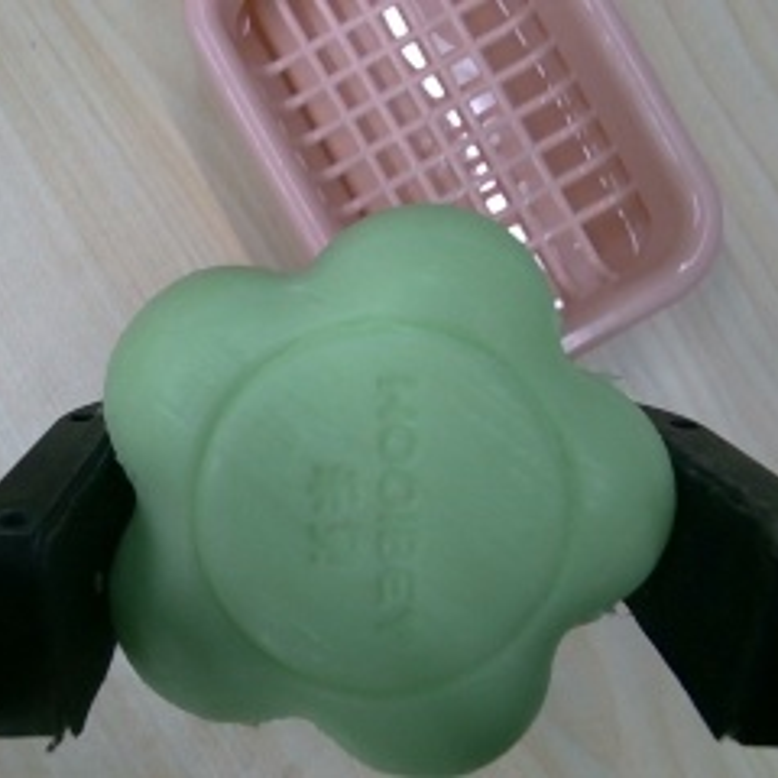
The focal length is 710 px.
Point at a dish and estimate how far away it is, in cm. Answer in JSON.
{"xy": [523, 147], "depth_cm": 17.2}
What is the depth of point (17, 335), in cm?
19.1
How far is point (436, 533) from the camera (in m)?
0.069
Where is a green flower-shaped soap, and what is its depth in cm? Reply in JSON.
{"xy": [384, 487], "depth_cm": 6.8}
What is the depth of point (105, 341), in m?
0.191
